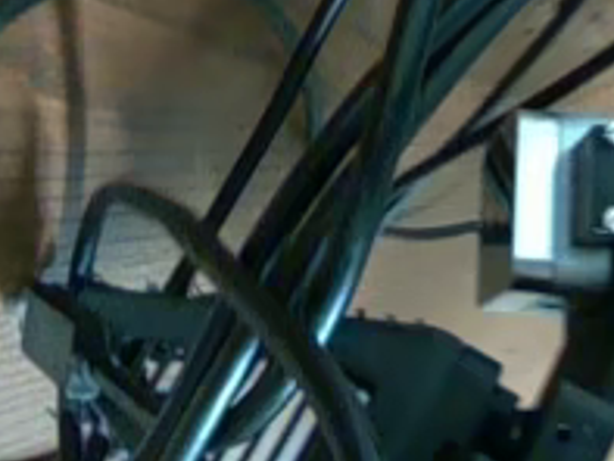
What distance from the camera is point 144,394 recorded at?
20.1 centimetres

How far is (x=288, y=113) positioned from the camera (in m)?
0.249

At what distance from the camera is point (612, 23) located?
0.439 meters

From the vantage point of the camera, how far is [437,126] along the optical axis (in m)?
0.347

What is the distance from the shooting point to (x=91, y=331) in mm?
208

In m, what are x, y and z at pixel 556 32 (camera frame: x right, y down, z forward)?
(0.098, -0.077, 0.389)

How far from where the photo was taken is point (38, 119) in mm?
200

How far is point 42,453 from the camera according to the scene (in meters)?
0.264

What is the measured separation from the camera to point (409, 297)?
0.420m

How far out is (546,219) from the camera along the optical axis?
0.686 ft

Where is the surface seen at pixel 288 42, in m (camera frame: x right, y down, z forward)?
(-0.004, -0.046, 0.248)

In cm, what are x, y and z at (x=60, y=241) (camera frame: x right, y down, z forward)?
(-5.3, 0.2, 22.5)
